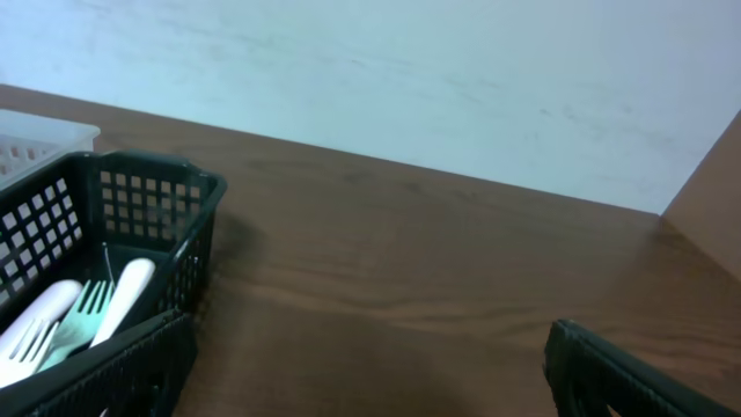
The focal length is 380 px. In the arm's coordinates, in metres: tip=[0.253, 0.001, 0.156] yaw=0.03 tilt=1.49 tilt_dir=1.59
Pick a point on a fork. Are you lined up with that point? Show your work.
Fork: pixel (75, 319)
Spot straight below the gripper: below the image
Error right in the image: about -0.186 m
Error up in the image: about 0.123 m
Image right, in the arm's axes = (cos(yaw), sin(yaw)) = (cos(0.03), sin(0.03)) = (1.000, 0.030)
Image up, in the arm's axes = (-sin(yaw), cos(yaw)) = (-0.030, 1.000)
Move = error right * image right + error up * image up = -0.186 * (1.000, 0.030) + 0.123 * (-0.030, 1.000) = (-0.190, 0.117) m
Goal = tip + move = (0.253, 0.001) + (-0.190, 0.117) = (0.063, 0.118) m
Length of the move = sqrt((-0.190)^2 + 0.117^2) = 0.223 m
Lined up (within 0.02 m)? 0.223 >= 0.02, so no
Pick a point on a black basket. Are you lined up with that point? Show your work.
Black basket: pixel (174, 198)
Spot straight below the gripper: below the image
Error right in the image: about -0.155 m
Error up in the image: about 0.216 m
Image right, in the arm's axes = (cos(yaw), sin(yaw)) = (cos(0.03), sin(0.03)) = (1.000, 0.030)
Image up, in the arm's axes = (-sin(yaw), cos(yaw)) = (-0.030, 1.000)
Move = error right * image right + error up * image up = -0.155 * (1.000, 0.030) + 0.216 * (-0.030, 1.000) = (-0.161, 0.211) m
Goal = tip + move = (0.253, 0.001) + (-0.161, 0.211) = (0.092, 0.212) m
Length of the move = sqrt((-0.161)^2 + 0.211^2) = 0.265 m
Lined up (within 0.02 m)? 0.265 >= 0.02, so no
